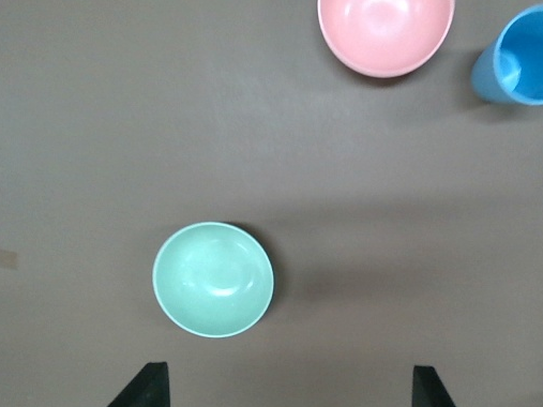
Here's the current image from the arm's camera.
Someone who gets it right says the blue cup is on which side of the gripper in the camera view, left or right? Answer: right
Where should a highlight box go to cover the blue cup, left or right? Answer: right
